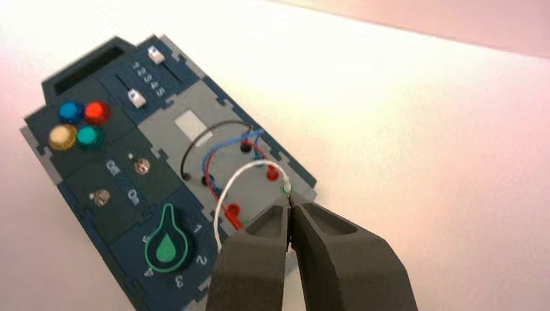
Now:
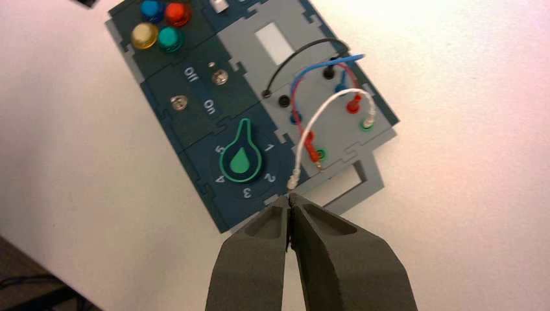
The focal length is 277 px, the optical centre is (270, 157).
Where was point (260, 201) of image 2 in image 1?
[194, 288]
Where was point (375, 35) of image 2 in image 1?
[289, 107]
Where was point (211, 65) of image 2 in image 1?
[131, 156]
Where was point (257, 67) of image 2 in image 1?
[177, 151]
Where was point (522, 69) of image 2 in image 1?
[412, 119]
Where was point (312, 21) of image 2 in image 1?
[225, 104]
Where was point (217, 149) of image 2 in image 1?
[144, 240]
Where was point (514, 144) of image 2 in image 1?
[425, 182]
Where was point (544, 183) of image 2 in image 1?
[459, 213]
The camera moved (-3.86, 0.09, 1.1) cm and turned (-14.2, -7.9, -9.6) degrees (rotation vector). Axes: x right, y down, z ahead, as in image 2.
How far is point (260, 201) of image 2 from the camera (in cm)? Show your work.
Match in image 1: (194, 288)
Lens distortion: small
With the camera's turn undone = (194, 288) rotated by (14.2, 7.9, 9.6) degrees = (225, 199)
Parallax in x = 225 - 260 = -35 px
Pixels from centre = 225 - 270 = -45 px
Depth = (focal length × move right - pixels from centre × move ahead) / parallax = (277 × (-3.86) - (-45) × 1.1) / (-35) = (-1069.22 - (-49.5)) / (-35) = -1019.72 / (-35) = 29.1 cm
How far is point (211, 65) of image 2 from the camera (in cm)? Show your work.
Match in image 1: (131, 156)
Lens distortion: small
With the camera's turn undone = (131, 156) rotated by (14.2, 7.9, 9.6) degrees = (179, 68)
Parallax in x = 179 - 211 = -32 px
Pixels from centre = 179 - 270 = -91 px
Depth = (focal length × move right - pixels from centre × move ahead) / parallax = (277 × (-3.86) - (-91) × 1.1) / (-32) = (-1069.22 - (-100.1)) / (-32) = -969.12 / (-32) = 30.3 cm
